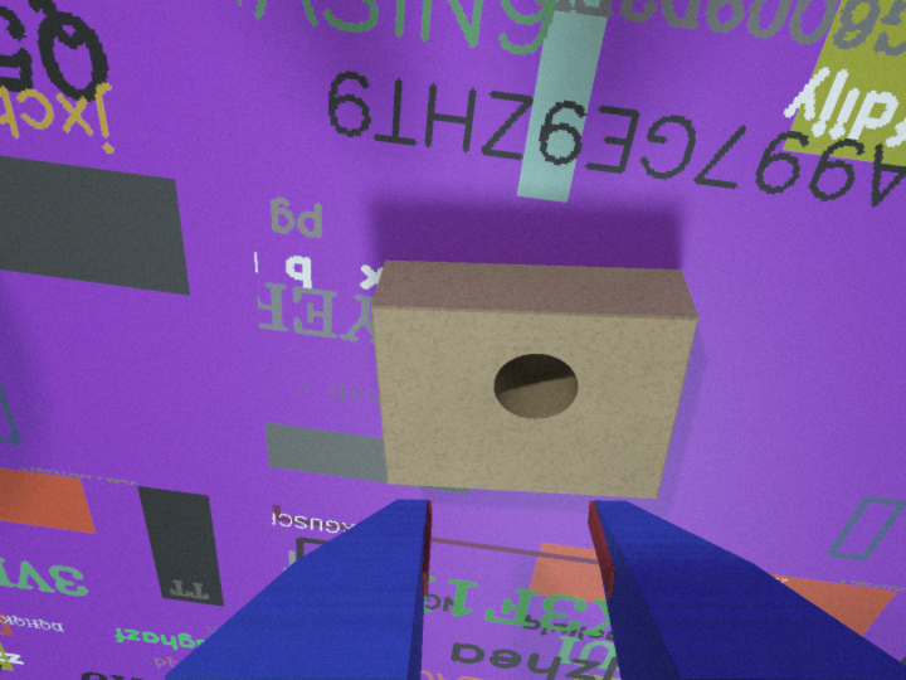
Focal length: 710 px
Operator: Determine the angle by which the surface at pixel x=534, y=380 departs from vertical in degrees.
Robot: 2
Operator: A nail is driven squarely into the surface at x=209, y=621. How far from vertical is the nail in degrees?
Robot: 0
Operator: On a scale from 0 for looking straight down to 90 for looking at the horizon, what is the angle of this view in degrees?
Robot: 36
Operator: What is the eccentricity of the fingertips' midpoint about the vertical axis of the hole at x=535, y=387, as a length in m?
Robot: 0.005
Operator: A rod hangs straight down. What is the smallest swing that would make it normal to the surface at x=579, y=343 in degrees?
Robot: 0
